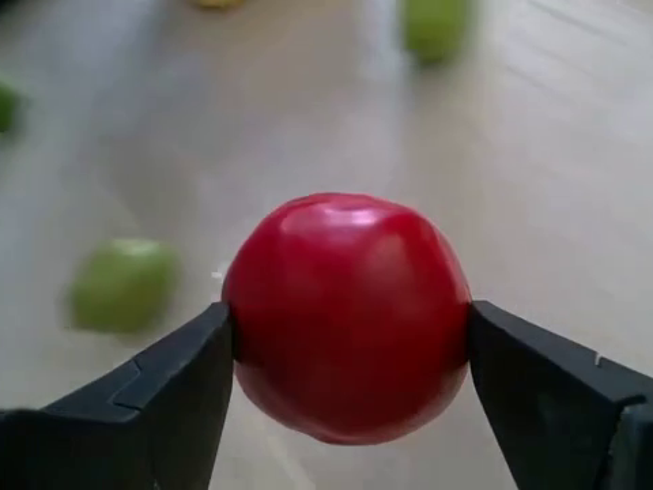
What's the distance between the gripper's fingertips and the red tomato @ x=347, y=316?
1.5 centimetres.
